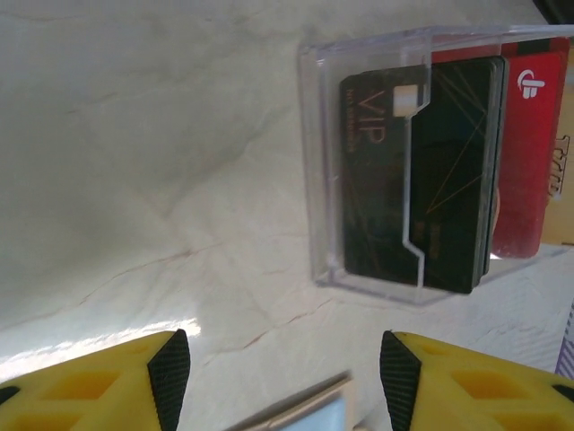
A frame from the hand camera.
Question: A vertical line sweeps across the photo from left to right. Which does it reach last, the black cards at <421, 171> or the red card at <534, 153>?
Answer: the red card

Question: If someone behind the camera can't find the red card at <534, 153>, should I say check to the left or right of the black cards at <421, 171>?
Answer: right

